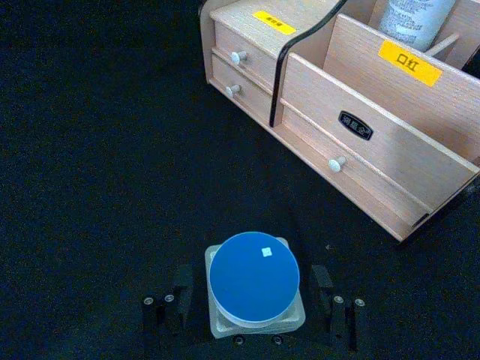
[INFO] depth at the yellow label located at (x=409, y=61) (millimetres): 224
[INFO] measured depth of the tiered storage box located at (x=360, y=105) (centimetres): 21.2
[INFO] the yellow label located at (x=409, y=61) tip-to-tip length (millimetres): 51
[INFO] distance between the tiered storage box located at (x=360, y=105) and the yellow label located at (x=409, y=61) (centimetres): 5.8
